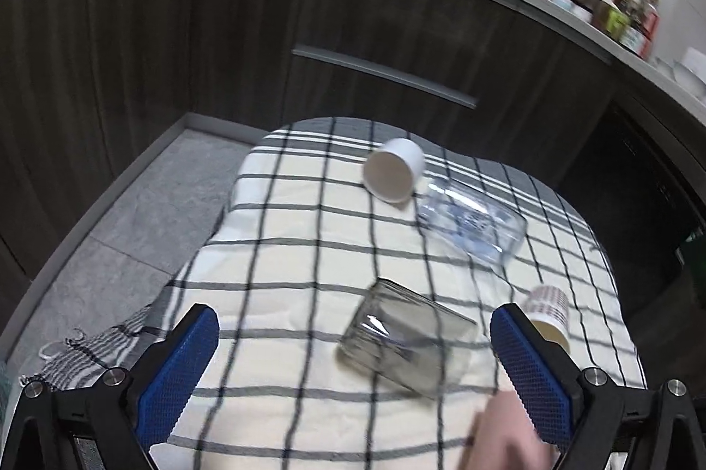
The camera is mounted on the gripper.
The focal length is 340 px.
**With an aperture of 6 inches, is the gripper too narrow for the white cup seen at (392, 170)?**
no

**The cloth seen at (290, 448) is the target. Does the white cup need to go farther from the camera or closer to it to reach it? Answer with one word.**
closer

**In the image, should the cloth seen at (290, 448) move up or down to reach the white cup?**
up

